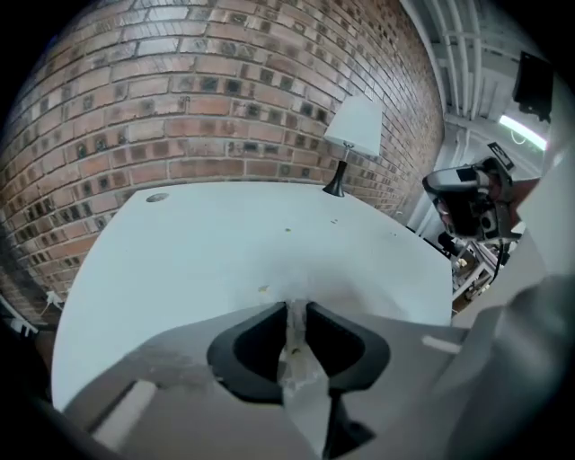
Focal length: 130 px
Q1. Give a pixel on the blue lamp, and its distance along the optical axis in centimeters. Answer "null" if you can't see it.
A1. null

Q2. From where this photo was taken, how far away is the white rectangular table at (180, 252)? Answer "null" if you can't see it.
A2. Approximately 15.2 cm.

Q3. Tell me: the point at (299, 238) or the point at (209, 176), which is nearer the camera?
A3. The point at (299, 238).

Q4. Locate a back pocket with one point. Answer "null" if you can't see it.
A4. null

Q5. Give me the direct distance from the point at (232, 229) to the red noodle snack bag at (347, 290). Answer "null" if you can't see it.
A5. null

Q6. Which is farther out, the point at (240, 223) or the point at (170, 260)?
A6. Probably the point at (240, 223).

